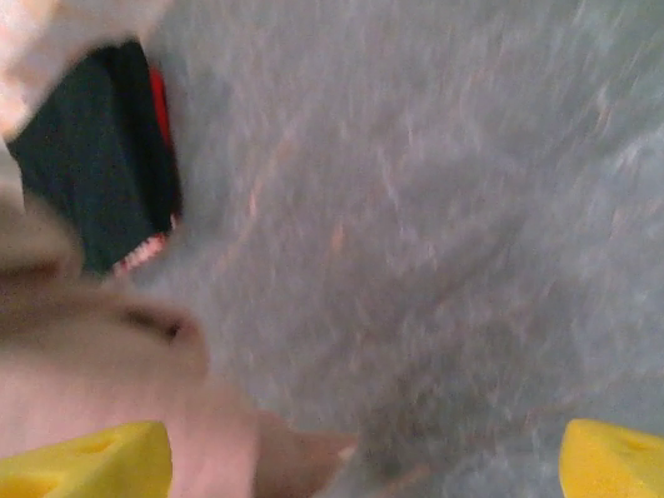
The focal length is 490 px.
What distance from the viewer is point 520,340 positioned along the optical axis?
0.258 m

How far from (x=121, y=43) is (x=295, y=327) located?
1.215 feet

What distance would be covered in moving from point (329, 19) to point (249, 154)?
0.137 m

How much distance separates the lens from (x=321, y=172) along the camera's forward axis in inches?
14.71

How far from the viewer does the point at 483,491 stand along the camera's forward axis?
0.901ft

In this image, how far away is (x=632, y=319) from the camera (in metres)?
0.217

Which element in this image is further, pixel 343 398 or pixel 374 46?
pixel 343 398

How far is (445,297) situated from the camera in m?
0.293

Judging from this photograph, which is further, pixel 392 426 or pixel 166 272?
pixel 166 272

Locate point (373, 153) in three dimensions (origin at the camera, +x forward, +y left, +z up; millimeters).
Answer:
(335, -28, 65)

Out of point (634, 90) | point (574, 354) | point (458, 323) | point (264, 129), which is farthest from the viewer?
point (264, 129)

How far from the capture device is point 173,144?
55.3 cm

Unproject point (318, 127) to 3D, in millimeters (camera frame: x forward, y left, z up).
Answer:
(377, 10, 93)

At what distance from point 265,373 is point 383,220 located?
0.187 meters

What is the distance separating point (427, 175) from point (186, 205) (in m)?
0.313

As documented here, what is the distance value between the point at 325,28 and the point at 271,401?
0.306 metres

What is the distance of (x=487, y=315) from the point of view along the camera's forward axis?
0.894ft

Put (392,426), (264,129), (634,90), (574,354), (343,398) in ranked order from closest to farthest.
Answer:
1. (634,90)
2. (574,354)
3. (392,426)
4. (343,398)
5. (264,129)

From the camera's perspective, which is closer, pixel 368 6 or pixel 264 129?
pixel 368 6

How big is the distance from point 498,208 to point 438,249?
1.83 inches

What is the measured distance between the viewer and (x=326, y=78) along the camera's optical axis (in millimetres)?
369

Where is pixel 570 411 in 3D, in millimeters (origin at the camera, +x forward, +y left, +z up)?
(238, -121, -82)

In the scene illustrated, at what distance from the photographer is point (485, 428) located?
0.898ft
